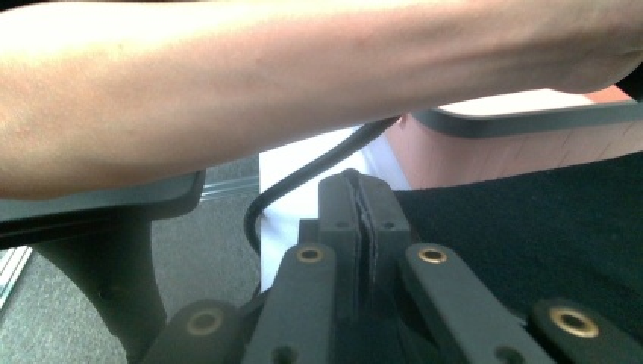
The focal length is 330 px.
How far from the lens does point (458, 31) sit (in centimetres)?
11.8

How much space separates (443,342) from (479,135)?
0.598ft

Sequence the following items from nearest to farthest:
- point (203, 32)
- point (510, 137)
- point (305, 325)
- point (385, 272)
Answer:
1. point (305, 325)
2. point (385, 272)
3. point (203, 32)
4. point (510, 137)

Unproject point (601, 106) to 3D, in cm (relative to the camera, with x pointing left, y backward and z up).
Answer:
(-17.5, -20.4, 4.6)

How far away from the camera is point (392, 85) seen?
12.8 centimetres

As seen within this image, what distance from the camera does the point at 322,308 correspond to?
2.21 inches

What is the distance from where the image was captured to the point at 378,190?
0.100m

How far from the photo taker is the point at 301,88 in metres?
0.125

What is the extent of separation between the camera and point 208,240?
3.637 ft

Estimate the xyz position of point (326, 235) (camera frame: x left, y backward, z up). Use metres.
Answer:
(-0.001, -0.080, -0.013)

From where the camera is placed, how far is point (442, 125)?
0.687ft

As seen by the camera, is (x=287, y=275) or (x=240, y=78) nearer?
(x=287, y=275)

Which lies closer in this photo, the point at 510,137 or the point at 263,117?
the point at 263,117

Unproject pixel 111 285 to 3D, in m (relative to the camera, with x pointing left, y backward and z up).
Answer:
(0.198, -0.308, -0.099)

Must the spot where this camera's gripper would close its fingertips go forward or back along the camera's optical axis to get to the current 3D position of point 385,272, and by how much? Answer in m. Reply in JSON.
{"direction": "back", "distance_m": 0.032}

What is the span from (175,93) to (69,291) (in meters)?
1.184

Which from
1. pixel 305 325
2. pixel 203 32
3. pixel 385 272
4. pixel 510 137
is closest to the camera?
pixel 305 325

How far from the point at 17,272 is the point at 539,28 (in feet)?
4.743

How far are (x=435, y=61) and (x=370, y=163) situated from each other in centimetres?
18.9

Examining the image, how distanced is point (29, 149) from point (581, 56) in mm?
224

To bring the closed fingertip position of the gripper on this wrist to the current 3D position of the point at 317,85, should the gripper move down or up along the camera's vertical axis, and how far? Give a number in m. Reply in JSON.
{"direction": "up", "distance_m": 0.043}

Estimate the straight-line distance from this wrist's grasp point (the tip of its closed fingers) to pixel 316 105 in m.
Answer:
0.042

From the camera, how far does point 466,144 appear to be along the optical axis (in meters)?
0.215

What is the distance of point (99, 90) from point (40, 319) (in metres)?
1.170

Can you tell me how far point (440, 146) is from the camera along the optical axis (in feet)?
0.732

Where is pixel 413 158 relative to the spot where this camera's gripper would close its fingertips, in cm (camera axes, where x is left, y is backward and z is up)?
(-6.5, -14.9, 2.4)

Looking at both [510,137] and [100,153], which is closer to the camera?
[100,153]
